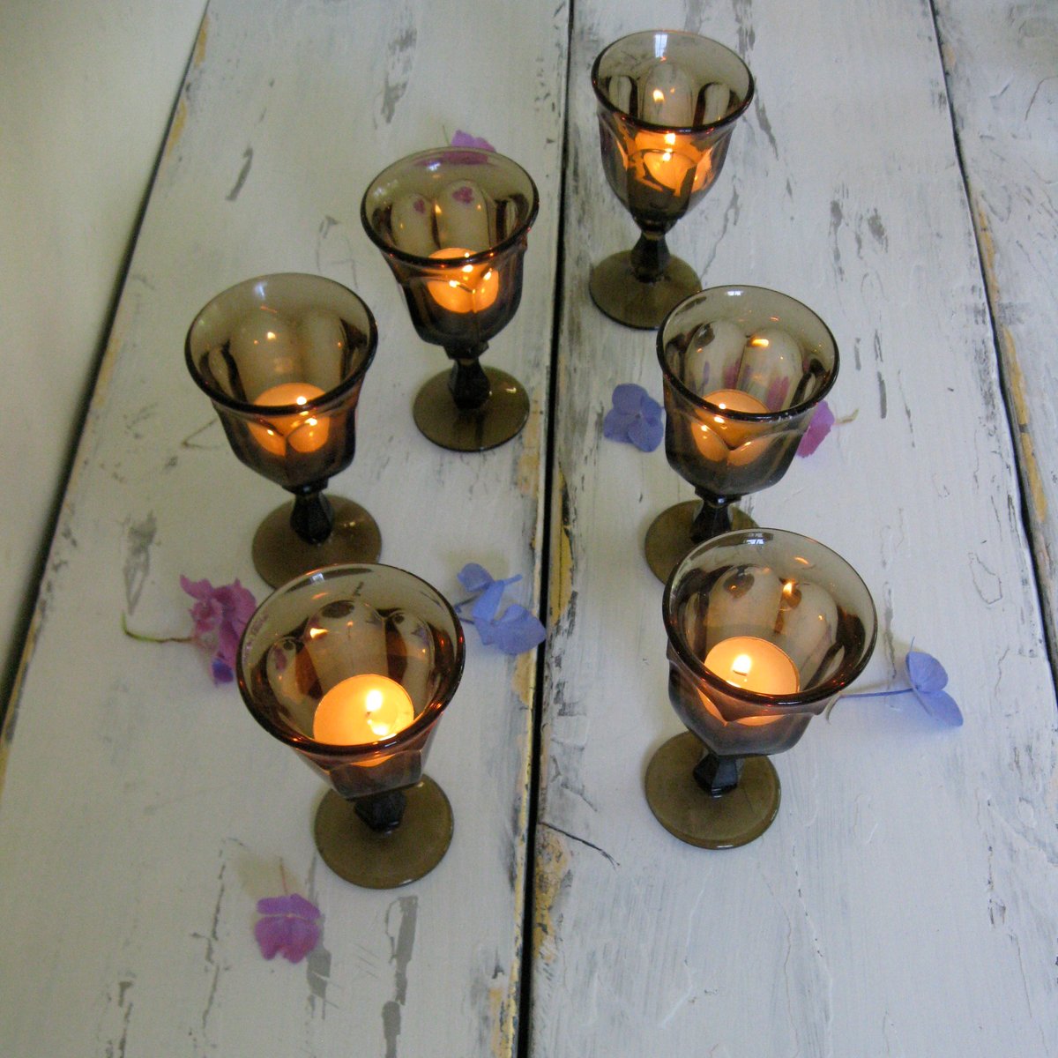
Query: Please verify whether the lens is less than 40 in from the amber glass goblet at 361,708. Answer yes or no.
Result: yes
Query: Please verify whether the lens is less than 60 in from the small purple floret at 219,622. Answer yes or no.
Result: yes
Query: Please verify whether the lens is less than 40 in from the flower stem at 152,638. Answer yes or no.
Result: yes
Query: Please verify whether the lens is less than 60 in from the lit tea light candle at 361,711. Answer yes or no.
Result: yes
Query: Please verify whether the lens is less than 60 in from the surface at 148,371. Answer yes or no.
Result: yes
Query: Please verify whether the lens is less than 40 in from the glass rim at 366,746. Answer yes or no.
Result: yes
